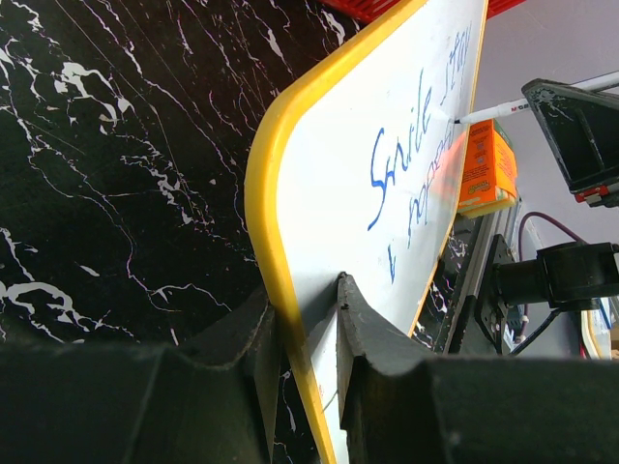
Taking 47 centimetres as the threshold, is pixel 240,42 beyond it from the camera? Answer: No
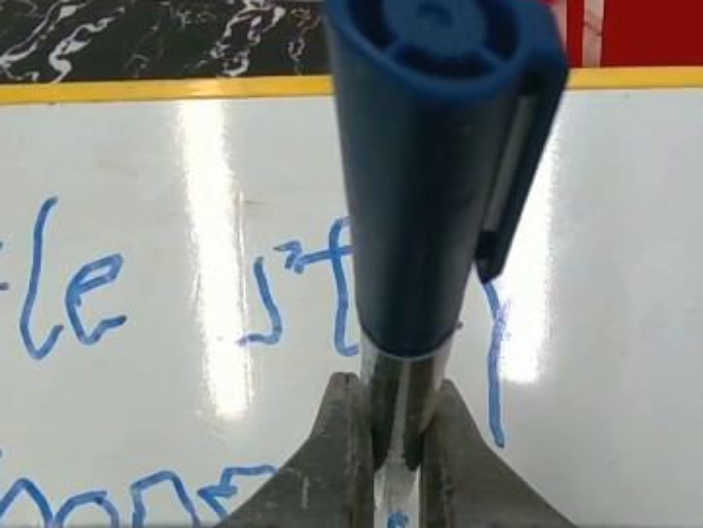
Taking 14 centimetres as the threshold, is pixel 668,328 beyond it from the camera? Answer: Yes
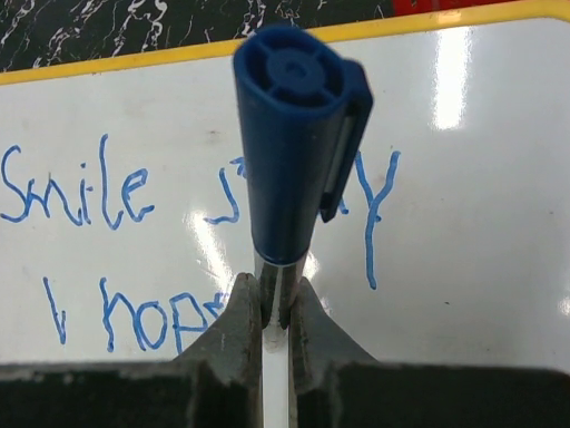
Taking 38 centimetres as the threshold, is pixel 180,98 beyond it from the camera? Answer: No
